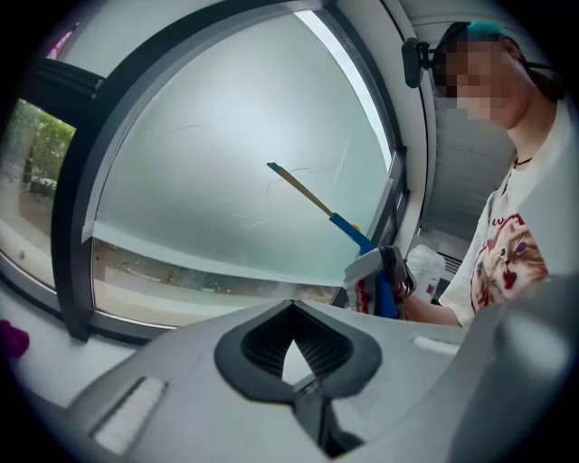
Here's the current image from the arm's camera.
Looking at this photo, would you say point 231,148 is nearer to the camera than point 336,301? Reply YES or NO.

YES.

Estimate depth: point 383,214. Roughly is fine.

Around 1219 millimeters.

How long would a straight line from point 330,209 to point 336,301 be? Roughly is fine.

Around 977 millimeters.

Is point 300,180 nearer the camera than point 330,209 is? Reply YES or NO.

YES.

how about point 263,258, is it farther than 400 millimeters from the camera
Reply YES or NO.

YES.

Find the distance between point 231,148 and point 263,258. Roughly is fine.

Around 432 millimeters.

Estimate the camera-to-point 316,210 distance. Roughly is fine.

Around 679 millimeters.

